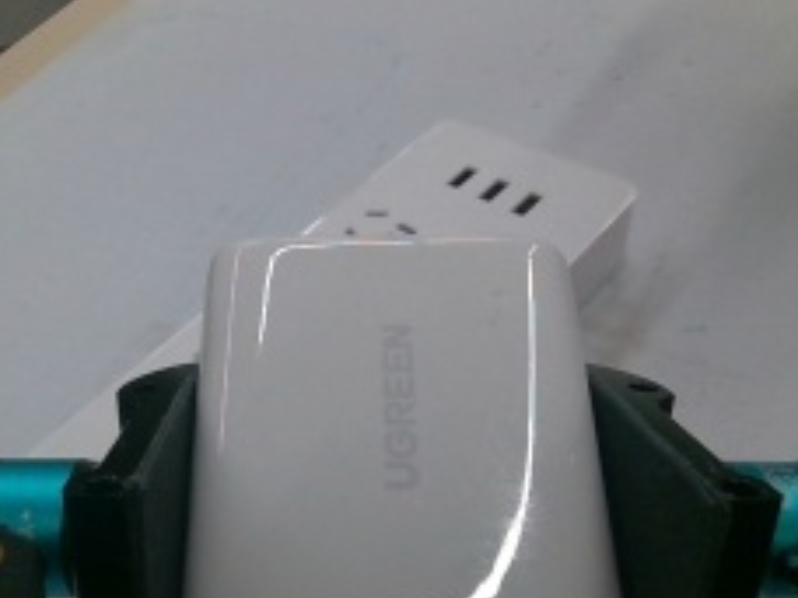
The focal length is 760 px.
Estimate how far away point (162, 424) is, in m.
0.091
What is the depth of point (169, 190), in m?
0.352
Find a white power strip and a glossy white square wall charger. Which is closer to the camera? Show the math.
White power strip: at (474, 187), depth: about 27.7 cm
Glossy white square wall charger: at (397, 512), depth: about 9.1 cm
Depths: 9.1 < 27.7
Closer: glossy white square wall charger
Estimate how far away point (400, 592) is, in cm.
8.7
